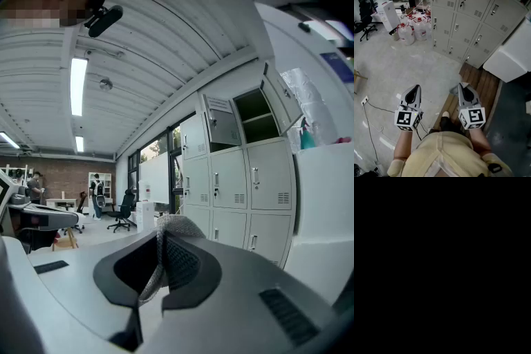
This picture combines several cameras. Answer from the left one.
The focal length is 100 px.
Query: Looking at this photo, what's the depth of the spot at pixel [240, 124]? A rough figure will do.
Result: 2 feet
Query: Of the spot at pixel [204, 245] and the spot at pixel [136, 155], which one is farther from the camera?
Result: the spot at pixel [136, 155]
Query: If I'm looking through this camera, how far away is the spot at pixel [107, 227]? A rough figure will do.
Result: 8 feet
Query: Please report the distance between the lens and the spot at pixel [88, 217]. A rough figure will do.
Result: 10 feet
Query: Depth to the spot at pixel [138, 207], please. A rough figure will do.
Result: 7 feet
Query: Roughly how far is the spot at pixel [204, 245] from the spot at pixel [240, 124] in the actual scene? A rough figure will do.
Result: 3 feet
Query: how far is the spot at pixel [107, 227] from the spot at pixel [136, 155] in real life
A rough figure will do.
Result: 10 feet
